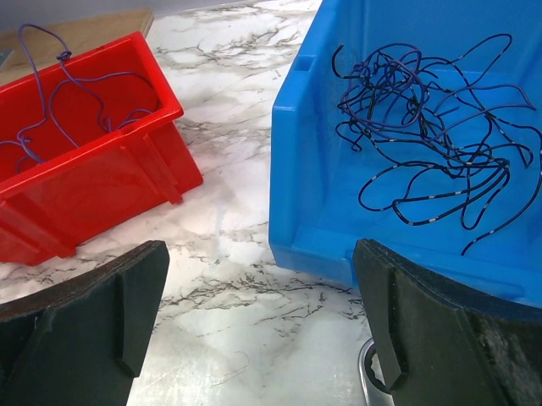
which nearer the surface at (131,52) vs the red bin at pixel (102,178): the red bin at pixel (102,178)
